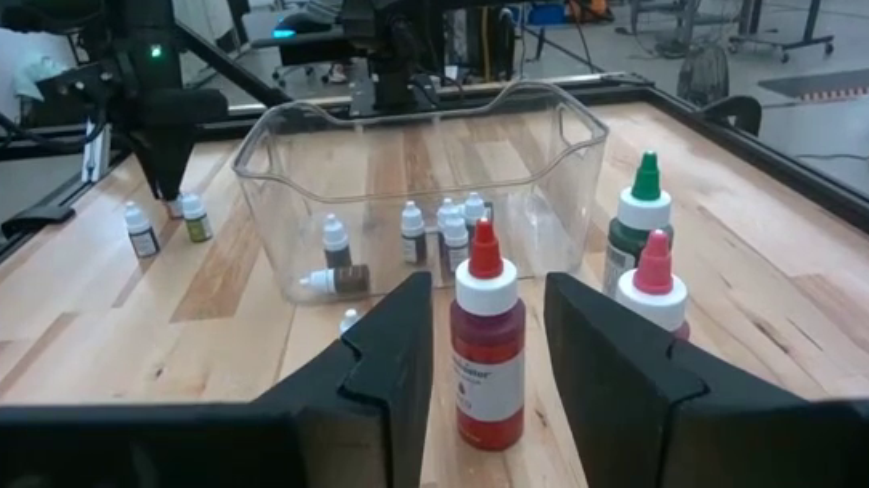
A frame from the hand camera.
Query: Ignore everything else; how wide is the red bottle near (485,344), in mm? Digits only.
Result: 33
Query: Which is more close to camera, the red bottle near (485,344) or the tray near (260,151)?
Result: red bottle
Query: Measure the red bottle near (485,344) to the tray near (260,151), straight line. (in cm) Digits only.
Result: 21.2
